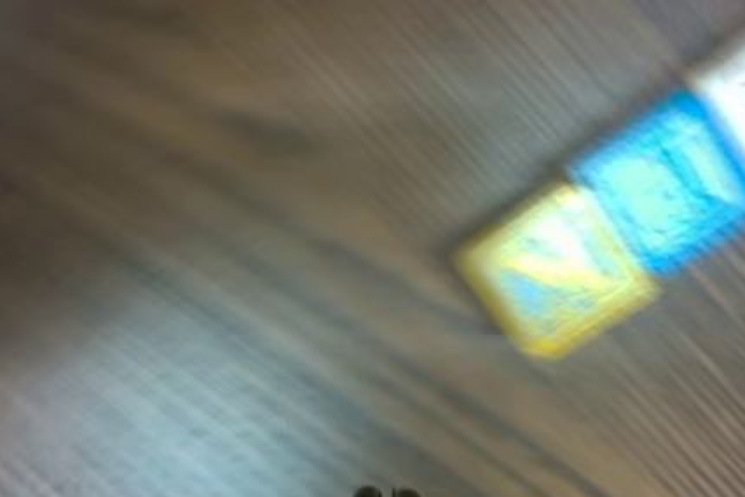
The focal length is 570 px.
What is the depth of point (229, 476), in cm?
17.4
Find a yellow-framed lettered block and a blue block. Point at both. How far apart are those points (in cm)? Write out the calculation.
Yellow-framed lettered block: at (550, 269), depth ≈ 12.5 cm
Blue block: at (670, 177), depth ≈ 12.0 cm
Gap across the image ≈ 3.1 cm
Depth gap = 12.5 - 12.0 = 0.5 cm
Straight-line distance = √(gap across the image² + depth gap²) = √(3.1² + 0.5²) = 3.1 cm
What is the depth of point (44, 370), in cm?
17.3
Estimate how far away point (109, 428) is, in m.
0.174
